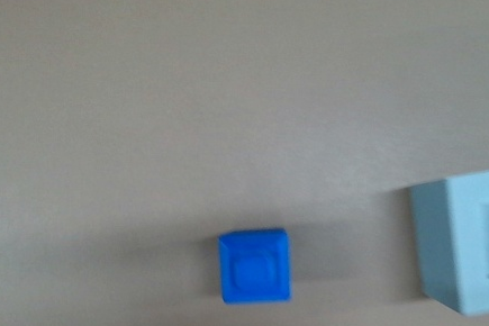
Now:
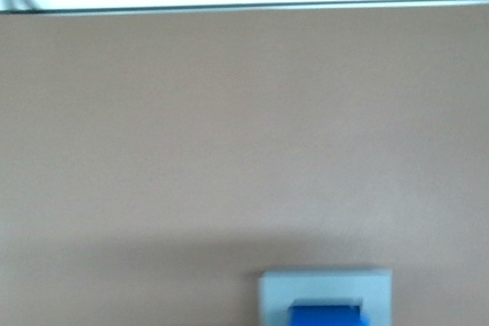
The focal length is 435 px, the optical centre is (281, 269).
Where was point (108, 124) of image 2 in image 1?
[201, 48]
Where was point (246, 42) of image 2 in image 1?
out of view
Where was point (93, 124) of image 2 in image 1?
[184, 49]
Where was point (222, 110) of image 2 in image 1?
[333, 17]
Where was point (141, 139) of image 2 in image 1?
[242, 62]
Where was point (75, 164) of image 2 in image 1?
[168, 100]
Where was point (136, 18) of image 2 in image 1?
out of view
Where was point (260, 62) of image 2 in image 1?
out of view
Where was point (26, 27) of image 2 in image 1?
out of view
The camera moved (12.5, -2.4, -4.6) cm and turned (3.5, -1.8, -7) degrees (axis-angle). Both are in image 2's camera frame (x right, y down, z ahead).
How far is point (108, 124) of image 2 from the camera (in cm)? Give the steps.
Match in image 1: (201, 48)
Lens distortion: small
Corrected for the turn = (201, 48) rotated by (-3.5, 1.8, 7) degrees = (242, 74)
Shift in x = 242 - 108 = 134 px
Pixels from centre = 242 - 281 = -39 px
Depth = (focal length × move right - pixels from centre × move ahead) / shift = (435 × 12.5 - (-39) × (-4.6)) / 134 = (5437.5 - 179.4) / 134 = 5258.1 / 134 = 39.2 cm
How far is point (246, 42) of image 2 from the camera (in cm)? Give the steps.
Match in image 1: out of view, so can't triangulate
Depth by eye ≈ 37.9 cm
